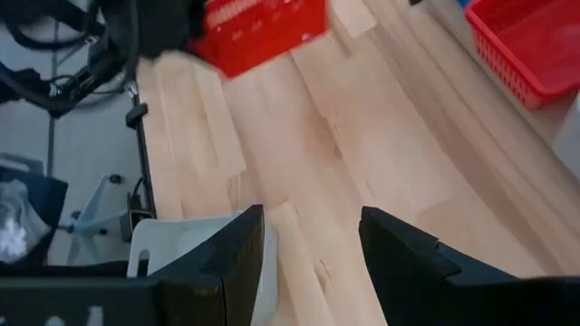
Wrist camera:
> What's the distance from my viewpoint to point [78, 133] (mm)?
2410
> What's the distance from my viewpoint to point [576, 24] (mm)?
294
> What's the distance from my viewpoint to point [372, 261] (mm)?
93
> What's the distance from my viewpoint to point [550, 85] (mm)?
287
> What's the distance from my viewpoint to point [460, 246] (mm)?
314
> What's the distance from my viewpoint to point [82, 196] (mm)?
2129
